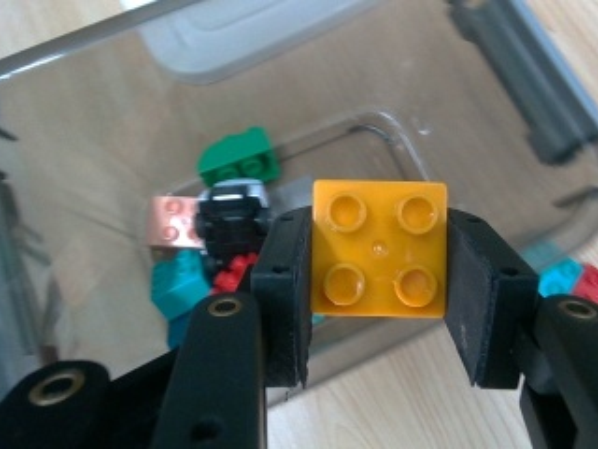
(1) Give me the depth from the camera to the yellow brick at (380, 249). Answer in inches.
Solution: 4.1
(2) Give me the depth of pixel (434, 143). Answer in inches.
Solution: 11.3
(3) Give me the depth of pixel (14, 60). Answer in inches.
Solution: 6.8
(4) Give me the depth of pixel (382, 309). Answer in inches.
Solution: 4.0
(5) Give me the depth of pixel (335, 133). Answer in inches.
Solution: 11.5
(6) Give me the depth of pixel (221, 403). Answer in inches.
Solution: 2.1
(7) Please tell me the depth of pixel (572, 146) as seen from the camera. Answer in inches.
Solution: 6.0
